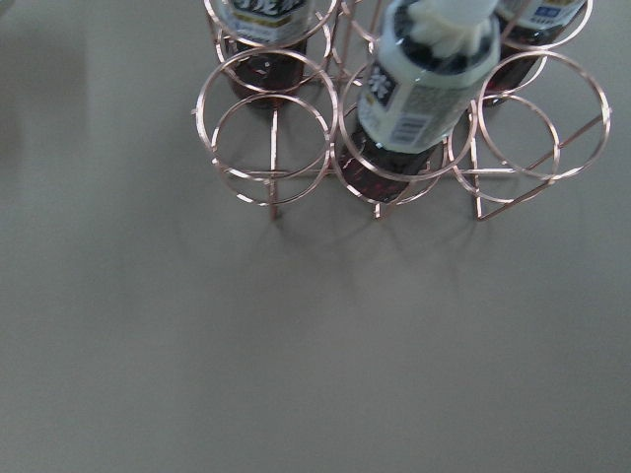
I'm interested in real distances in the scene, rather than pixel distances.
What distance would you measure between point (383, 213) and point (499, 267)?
0.354 feet

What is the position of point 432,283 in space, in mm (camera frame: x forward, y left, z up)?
(382, -97, -37)

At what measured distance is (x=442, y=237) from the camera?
1.278 feet

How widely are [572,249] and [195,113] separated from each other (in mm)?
345

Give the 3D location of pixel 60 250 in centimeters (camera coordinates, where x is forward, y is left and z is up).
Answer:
(37.4, 20.8, -1.0)

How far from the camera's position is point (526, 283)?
38.6 cm

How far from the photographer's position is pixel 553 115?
0.41 meters

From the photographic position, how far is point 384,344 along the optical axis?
1.221 feet

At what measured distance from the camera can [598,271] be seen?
1.280 ft

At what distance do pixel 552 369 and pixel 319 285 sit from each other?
0.663ft

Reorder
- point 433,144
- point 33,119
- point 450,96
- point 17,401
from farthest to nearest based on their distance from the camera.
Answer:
point 33,119 > point 17,401 > point 433,144 > point 450,96

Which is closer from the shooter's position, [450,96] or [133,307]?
[450,96]

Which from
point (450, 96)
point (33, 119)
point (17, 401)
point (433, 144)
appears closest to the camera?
point (450, 96)

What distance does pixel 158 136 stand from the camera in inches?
15.51

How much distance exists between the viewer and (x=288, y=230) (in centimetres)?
38.5

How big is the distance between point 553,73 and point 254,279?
1.076 ft

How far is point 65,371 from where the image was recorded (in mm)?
358

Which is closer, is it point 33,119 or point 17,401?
point 17,401

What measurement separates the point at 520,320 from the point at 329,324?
0.16m

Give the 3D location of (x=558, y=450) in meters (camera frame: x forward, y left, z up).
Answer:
(0.363, -0.193, -0.169)

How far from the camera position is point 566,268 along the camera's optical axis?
38.9cm

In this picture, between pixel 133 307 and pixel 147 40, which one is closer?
pixel 133 307

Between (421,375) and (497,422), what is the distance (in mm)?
70
